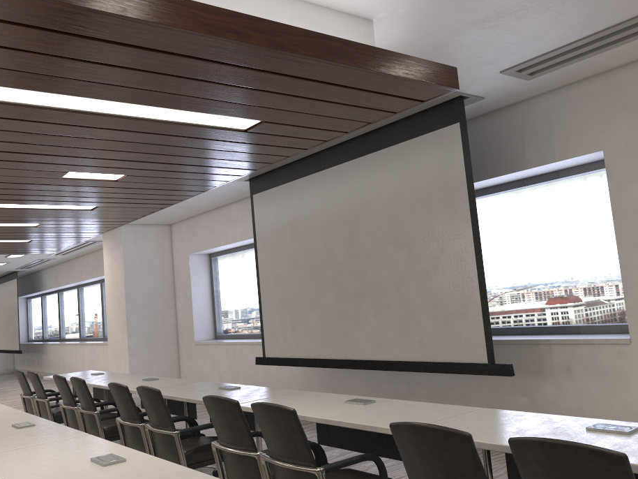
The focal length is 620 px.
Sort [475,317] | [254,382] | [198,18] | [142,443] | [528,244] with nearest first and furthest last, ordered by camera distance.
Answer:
[198,18] < [142,443] < [475,317] < [528,244] < [254,382]

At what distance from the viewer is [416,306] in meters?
5.38

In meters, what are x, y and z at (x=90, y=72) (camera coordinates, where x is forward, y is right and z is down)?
(2.66, -0.99, -0.72)

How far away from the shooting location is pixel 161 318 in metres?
10.3

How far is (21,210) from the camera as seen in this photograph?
568 centimetres

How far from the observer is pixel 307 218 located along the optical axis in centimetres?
659

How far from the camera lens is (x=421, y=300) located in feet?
17.5

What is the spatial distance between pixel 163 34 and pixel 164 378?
4.33 m

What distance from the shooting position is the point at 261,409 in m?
3.03

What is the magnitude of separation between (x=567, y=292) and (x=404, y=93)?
2976 mm

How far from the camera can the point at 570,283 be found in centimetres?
540

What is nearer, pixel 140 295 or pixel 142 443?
pixel 142 443

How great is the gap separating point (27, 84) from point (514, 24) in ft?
8.89

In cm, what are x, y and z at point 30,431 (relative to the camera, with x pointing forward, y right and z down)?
(367, -171, 114)

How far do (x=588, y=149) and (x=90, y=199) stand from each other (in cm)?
417

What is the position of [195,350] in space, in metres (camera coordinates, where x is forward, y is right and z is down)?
(9.98, -1.99, 1.79)

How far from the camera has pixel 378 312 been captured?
18.9 feet

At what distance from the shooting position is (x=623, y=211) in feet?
15.1

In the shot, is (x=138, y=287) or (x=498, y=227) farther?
(x=138, y=287)

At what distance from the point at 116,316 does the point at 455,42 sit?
26.6 ft

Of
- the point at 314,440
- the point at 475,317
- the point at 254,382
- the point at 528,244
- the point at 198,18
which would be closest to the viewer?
the point at 198,18

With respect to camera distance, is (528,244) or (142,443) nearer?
(142,443)

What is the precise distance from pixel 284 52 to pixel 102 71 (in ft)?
2.59
